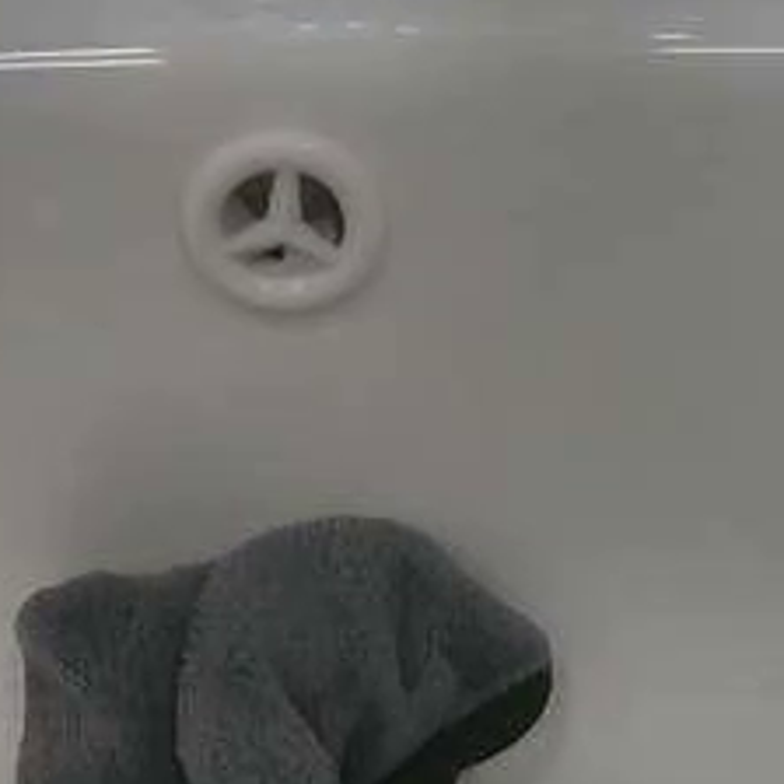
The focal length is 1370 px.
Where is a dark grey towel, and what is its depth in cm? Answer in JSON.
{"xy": [264, 719], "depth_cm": 18.6}
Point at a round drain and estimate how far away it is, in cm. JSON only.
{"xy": [278, 211], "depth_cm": 19.5}
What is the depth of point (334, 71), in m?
0.185
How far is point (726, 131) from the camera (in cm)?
18.3
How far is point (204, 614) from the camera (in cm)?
19.7
